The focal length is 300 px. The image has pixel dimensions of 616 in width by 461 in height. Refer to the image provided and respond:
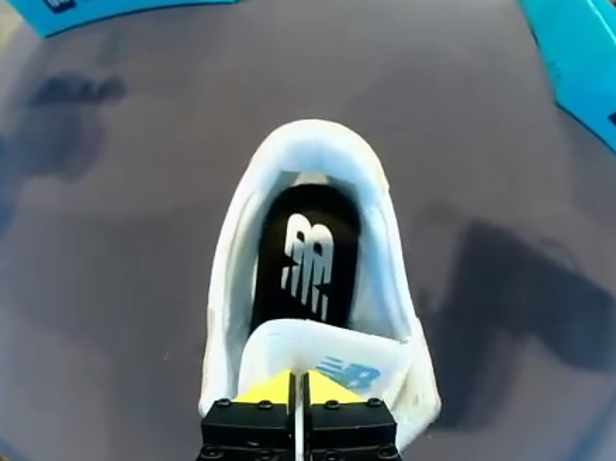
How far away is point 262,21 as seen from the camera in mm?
252

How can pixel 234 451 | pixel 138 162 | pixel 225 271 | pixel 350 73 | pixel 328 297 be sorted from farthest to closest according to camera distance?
pixel 350 73, pixel 138 162, pixel 328 297, pixel 225 271, pixel 234 451

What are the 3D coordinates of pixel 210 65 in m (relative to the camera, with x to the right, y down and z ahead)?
(-0.090, -0.159, 0.240)

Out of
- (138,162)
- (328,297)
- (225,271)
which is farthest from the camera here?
(138,162)

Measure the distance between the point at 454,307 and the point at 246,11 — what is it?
13.96 inches

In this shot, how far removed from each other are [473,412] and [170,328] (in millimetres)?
267

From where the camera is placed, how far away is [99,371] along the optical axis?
0.615 ft

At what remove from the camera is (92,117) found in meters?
0.23

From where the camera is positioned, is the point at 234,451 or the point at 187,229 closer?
the point at 234,451

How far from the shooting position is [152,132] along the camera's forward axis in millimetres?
226

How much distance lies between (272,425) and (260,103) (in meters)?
0.23

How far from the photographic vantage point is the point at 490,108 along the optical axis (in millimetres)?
247

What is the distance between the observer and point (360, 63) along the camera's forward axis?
0.24 meters

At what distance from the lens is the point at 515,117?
248mm

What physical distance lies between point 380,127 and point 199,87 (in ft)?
0.54

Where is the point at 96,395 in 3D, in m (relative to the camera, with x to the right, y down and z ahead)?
(-0.190, 0.141, 0.183)

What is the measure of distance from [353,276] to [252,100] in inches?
6.74

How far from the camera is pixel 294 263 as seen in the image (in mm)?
162

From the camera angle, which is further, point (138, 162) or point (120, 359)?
point (138, 162)

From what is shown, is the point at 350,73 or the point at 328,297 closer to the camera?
the point at 328,297

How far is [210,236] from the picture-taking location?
21.2 centimetres

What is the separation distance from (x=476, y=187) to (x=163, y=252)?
265 millimetres

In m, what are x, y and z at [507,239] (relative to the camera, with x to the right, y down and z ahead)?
(0.179, 0.003, 0.223)
